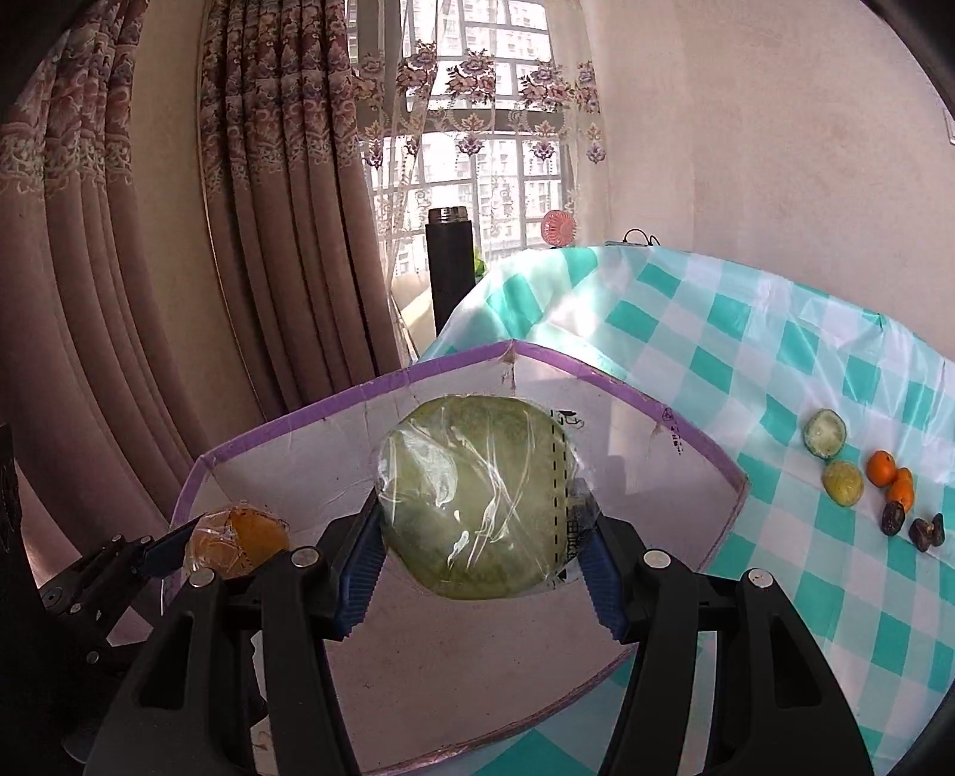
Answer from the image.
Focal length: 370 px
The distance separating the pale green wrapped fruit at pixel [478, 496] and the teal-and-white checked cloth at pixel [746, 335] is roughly 19.2 inches.
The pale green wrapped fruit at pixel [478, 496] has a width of 2.2 inches.
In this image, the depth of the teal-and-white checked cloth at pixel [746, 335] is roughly 15.8 inches.
